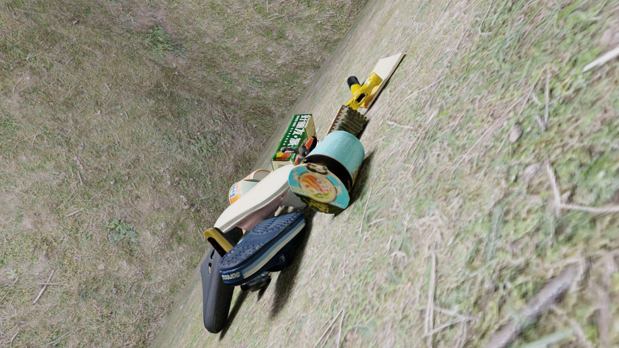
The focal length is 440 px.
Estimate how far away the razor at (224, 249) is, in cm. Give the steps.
Edge pixels: (203, 232), (264, 287)
True size parallel to the image plane: about 17.0 cm
Size in pixels = sqrt((264 - 203)^2 + (287 - 232)^2) = 82 px
Depth = focal length * true size / size in pixels = 440 * 17.0 / 82 = 91.2 cm
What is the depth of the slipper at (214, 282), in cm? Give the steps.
Edge pixels: (230, 230), (213, 333)
True size parallel to the image plane: about 25.0 cm
Size in pixels = sqrt((230 - 213)^2 + (333 - 230)^2) = 104 px
Depth = focal length * true size / size in pixels = 440 * 25.0 / 104 = 105.8 cm
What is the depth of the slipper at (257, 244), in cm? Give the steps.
Edge pixels: (220, 259), (304, 227)
True size parallel to the image plane: about 17.0 cm
Size in pixels = sqrt((304 - 220)^2 + (259 - 227)^2) = 90 px
Depth = focal length * true size / size in pixels = 440 * 17.0 / 90 = 83.1 cm
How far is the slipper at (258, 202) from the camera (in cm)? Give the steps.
Edge pixels: (217, 228), (294, 166)
True size parallel to the image plane: about 21.5 cm
Size in pixels = sqrt((294 - 217)^2 + (228 - 166)^2) = 99 px
Depth = focal length * true size / size in pixels = 440 * 21.5 / 99 = 95.6 cm
